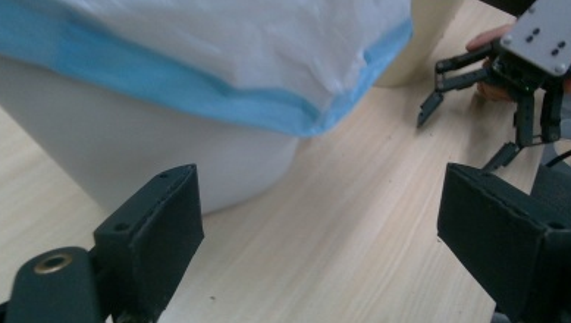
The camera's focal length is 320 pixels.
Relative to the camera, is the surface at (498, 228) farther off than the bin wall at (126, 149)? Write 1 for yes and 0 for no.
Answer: 0
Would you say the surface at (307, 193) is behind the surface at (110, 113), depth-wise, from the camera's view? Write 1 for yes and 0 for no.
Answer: 1
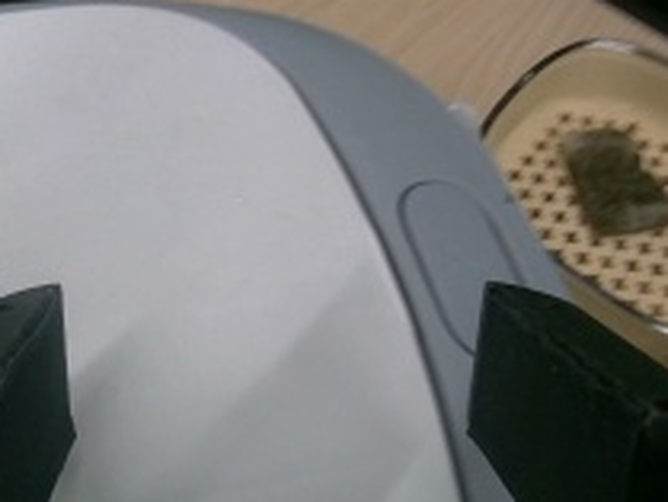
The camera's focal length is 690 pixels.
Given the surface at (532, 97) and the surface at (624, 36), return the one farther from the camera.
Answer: surface at (624, 36)
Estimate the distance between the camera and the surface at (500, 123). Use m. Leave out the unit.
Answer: 0.343
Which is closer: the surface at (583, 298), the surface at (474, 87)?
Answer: surface at (583, 298)
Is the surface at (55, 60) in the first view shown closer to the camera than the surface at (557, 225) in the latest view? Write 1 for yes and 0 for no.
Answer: 1
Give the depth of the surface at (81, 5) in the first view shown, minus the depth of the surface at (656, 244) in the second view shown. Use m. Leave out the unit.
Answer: -0.248
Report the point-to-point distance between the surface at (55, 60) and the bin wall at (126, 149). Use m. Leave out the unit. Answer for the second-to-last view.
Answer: 0.066
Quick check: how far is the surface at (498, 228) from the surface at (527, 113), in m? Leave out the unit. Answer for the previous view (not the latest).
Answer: 0.302
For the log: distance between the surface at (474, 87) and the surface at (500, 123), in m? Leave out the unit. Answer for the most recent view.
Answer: 0.203
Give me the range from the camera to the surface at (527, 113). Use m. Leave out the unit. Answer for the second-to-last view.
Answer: 0.304
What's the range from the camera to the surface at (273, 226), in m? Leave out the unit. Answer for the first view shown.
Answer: 0.276
